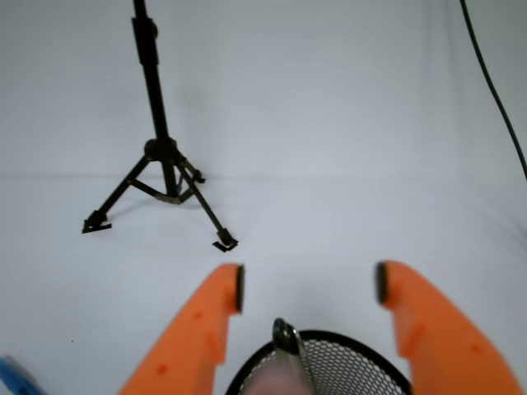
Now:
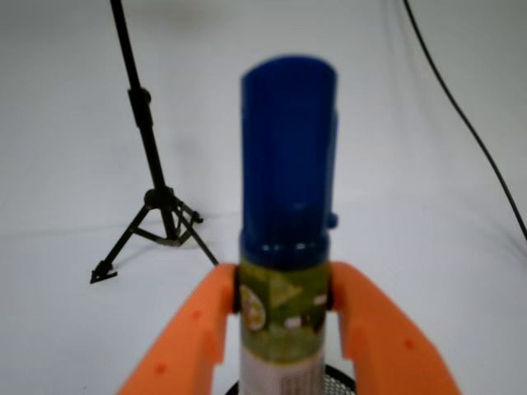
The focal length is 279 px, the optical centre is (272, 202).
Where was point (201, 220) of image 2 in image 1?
[203, 180]
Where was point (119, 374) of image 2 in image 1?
[107, 330]
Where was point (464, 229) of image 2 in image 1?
[481, 218]
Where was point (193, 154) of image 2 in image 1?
[201, 106]
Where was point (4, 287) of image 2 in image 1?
out of view
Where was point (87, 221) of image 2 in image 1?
[83, 168]
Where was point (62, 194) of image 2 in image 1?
[57, 136]
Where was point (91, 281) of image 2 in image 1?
[83, 231]
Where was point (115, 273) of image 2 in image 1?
[109, 225]
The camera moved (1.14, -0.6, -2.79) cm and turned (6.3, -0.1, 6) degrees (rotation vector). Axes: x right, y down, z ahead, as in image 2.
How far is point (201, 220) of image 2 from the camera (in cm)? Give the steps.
In image 1: (203, 180)
Lens distortion: small
Corrected for the turn = (203, 180) rotated by (-6.3, 0.1, -6) degrees = (203, 218)
Shift in x = 203 - 201 = 2 px, too small to triangulate
Estimated depth ≈ 49.3 cm
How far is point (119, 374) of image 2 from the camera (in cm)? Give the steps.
In image 1: (107, 330)
Lens distortion: small
Corrected for the turn = (107, 330) rotated by (-6.3, 0.1, -6) degrees = (114, 387)
Shift in y = 387 - 374 = 13 px
Pixels from centre = 387 - 202 = 185 px
Depth = (focal length · move down - pixels from centre · move ahead) / shift = (279 · (-0.6) - 185 · (-2.79)) / 13 = (-167.4 - (-516.15)) / 13 = 348.75 / 13 = 26.8 cm
